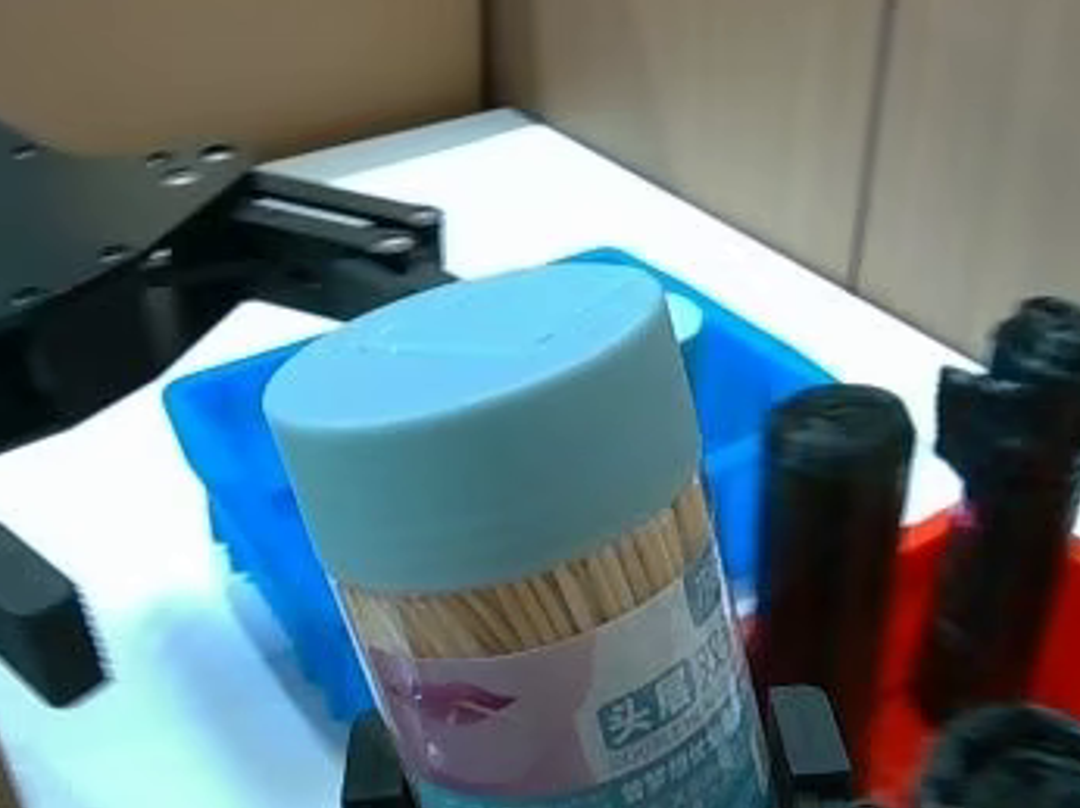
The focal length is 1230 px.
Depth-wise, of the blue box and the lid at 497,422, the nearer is the lid.
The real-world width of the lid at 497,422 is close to 0.042 m.
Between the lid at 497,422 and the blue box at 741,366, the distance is 0.434 m.
